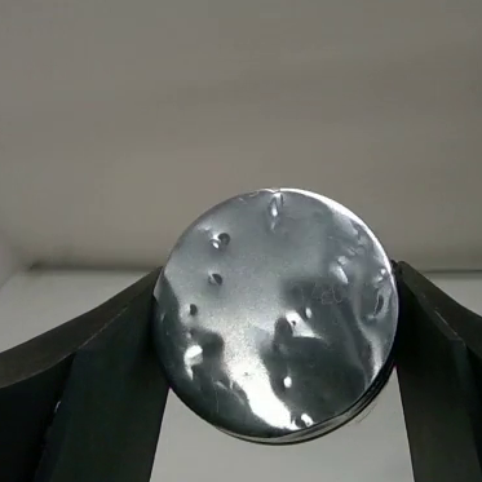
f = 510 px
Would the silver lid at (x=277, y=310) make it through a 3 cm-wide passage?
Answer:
Nope
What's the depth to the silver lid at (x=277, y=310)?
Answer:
0.112 m
